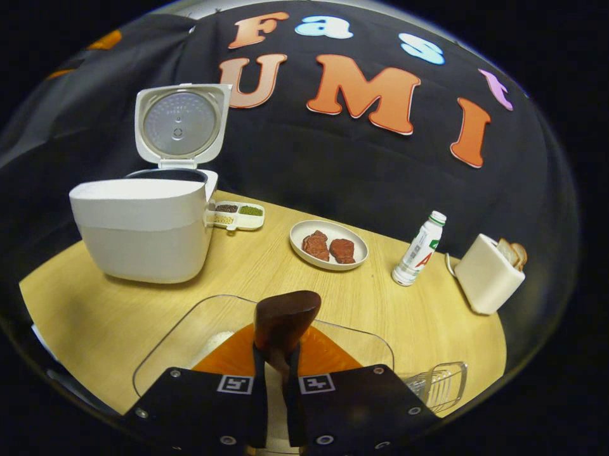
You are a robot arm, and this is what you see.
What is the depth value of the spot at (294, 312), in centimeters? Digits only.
8.2
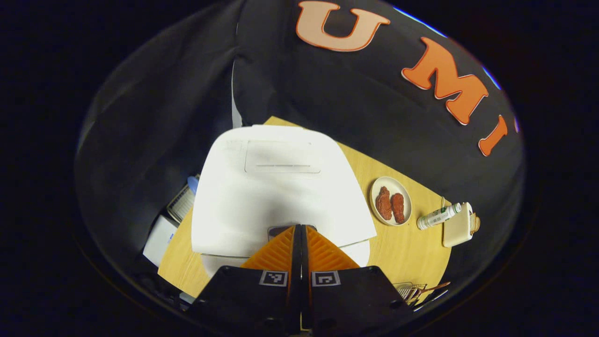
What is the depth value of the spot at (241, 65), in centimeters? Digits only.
53.0
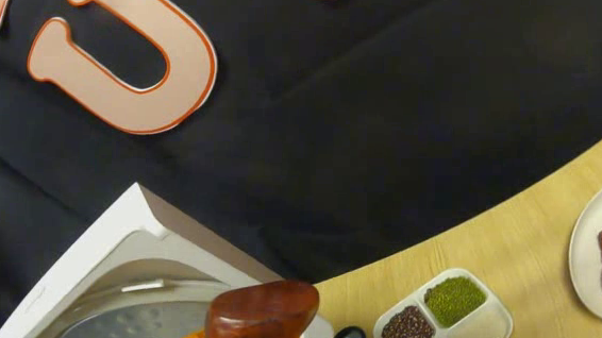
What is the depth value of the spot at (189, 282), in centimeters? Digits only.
16.7
